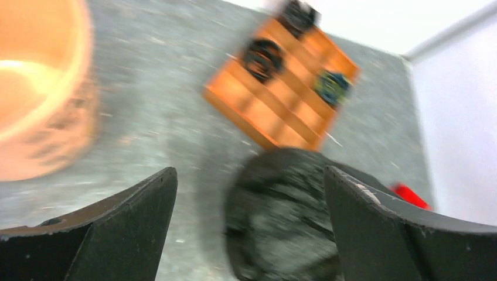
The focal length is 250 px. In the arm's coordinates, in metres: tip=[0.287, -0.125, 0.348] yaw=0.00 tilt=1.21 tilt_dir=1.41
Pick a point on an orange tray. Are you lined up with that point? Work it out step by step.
Orange tray: pixel (276, 109)
Spot straight below the gripper: (179, 203)
Error right in the picture ~ 0.195 m
Error up in the picture ~ 0.206 m
Picture right, in the arm's axes = (cos(yaw), sin(yaw)) = (cos(0.00), sin(0.00)) = (1.000, 0.000)
Picture up, in the arm's axes = (-sin(yaw), cos(yaw)) = (0.000, 1.000)
Move = error right * picture right + error up * picture up = 0.195 * (1.000, 0.000) + 0.206 * (0.000, 1.000) = (0.195, 0.206) m
Goal = tip + move = (0.287, -0.125) + (0.195, 0.206) = (0.482, 0.081) m
Length of the move = sqrt(0.195**2 + 0.206**2) = 0.284 m
Lined up (within 0.02 m)? 0.284 >= 0.02, so no
